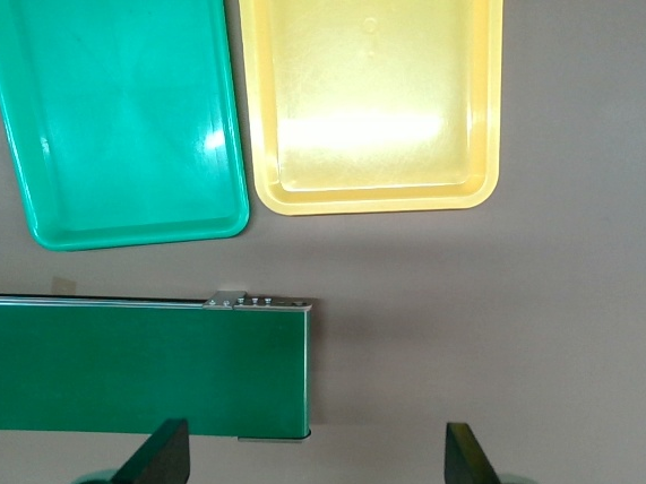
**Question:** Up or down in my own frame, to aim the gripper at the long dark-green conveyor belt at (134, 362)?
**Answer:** down

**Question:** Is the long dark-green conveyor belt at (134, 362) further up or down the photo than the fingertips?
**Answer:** up

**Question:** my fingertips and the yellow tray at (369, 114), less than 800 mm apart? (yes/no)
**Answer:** yes

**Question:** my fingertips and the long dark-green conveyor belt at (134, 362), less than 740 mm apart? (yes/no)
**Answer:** yes

